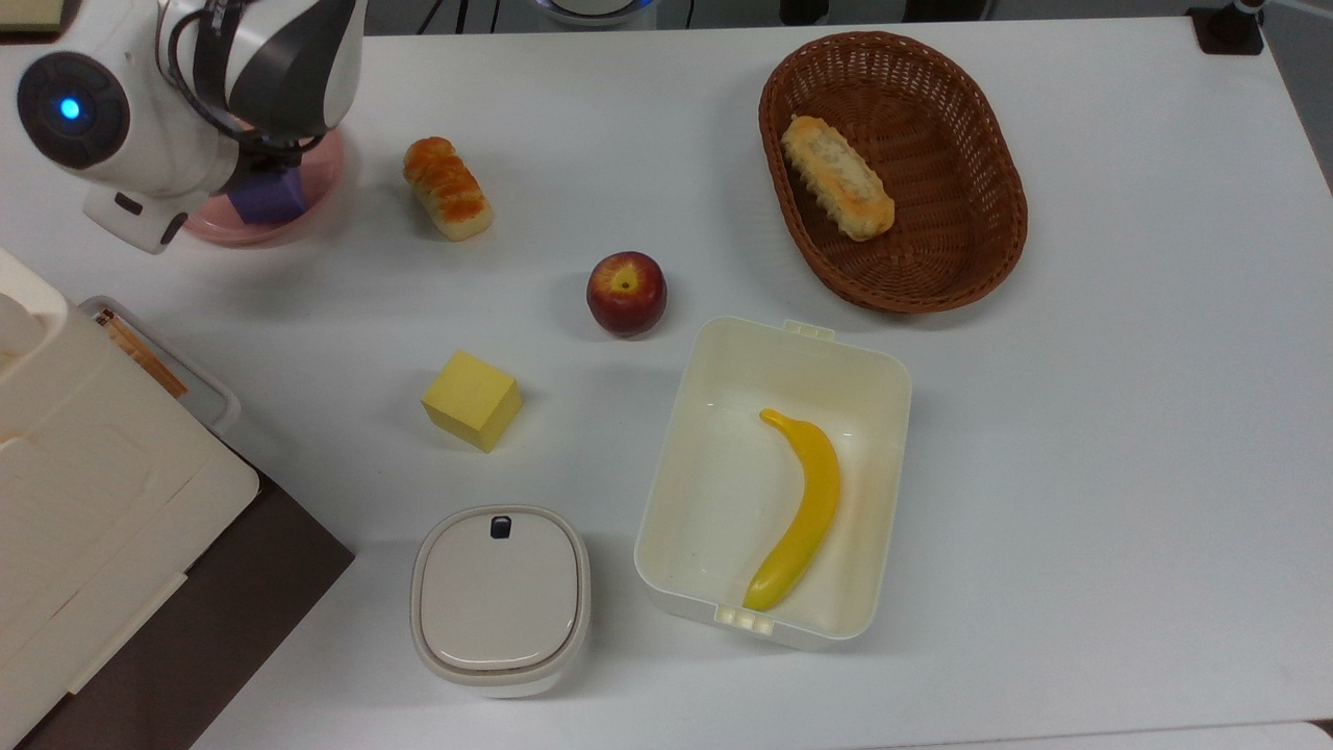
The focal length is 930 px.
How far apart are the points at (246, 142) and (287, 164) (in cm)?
7.8
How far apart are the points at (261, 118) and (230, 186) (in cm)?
17.8
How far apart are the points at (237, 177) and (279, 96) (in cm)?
19.7
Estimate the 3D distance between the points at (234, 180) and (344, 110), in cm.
18.3
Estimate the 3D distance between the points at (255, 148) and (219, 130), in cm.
10.6
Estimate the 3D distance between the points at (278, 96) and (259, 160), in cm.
23.1
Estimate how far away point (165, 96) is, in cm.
61.9
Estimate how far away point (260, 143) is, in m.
0.83
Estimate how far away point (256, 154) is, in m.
0.81
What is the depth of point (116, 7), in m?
0.59
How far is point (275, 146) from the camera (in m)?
0.83
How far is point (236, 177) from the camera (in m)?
0.78
